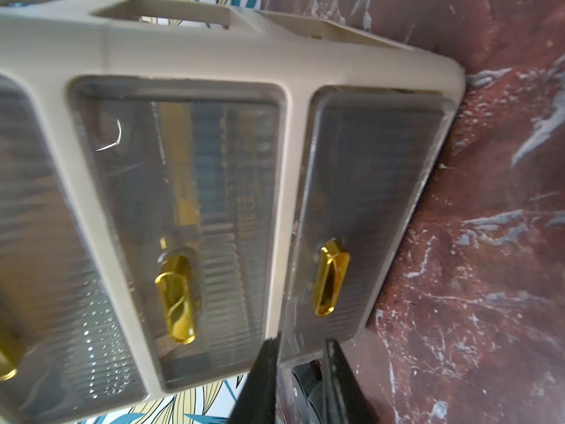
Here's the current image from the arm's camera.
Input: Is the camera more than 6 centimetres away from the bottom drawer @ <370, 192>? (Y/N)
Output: Y
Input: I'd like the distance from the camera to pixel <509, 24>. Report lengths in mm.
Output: Roughly 102 millimetres from the viewpoint.
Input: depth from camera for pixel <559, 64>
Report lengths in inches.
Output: I'd estimate 3.5 inches.
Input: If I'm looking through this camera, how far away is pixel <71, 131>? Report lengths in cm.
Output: It's roughly 8.5 centimetres from the lens.
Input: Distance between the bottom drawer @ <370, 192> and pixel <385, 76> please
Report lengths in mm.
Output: Roughly 49 millimetres in a straight line.
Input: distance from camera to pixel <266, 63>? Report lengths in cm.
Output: It's 8.8 centimetres away.
